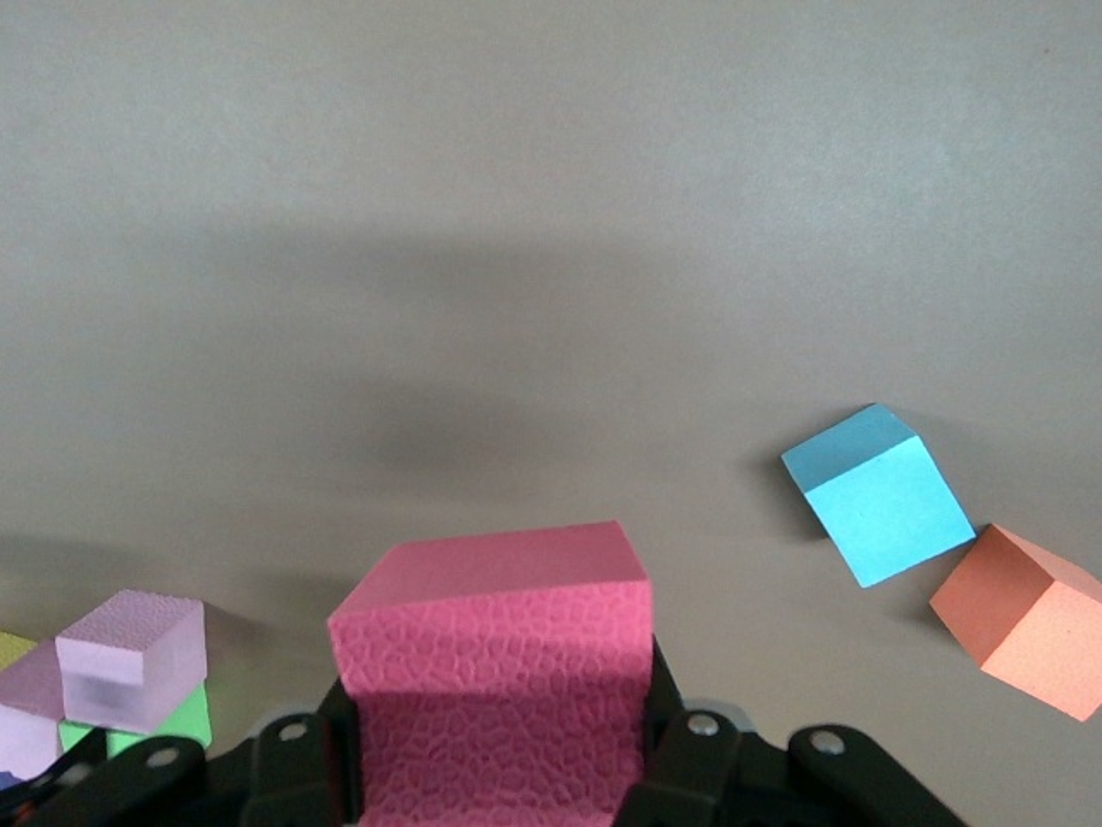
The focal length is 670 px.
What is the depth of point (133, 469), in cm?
43.8
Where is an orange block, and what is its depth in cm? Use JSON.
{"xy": [1020, 607], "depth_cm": 32.4}
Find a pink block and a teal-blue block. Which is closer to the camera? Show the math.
Pink block: pixel (491, 653), depth ≈ 12.3 cm
Teal-blue block: pixel (873, 486), depth ≈ 31.4 cm
Depths: 12.3 < 31.4
Closer: pink block
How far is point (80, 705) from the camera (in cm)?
42.5
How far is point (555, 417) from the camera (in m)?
0.386
